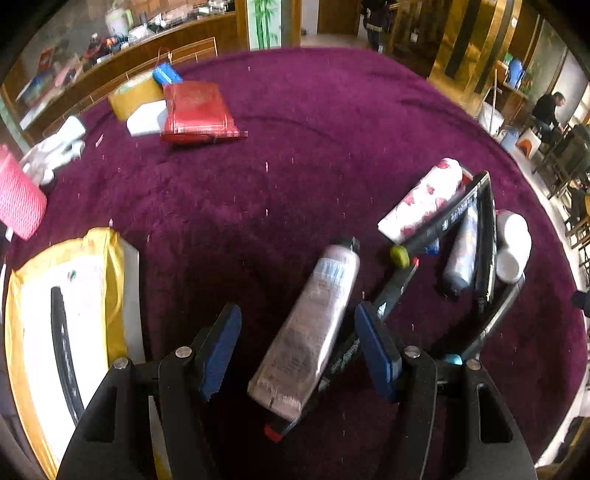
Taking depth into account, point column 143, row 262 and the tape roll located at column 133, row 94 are 29 cm apart.
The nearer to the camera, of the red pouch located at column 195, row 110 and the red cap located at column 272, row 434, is the red cap.
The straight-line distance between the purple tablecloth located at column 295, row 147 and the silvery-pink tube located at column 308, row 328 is 16 cm.
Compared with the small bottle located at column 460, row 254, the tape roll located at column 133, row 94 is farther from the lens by 8 cm.
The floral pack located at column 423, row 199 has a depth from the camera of 15 cm.
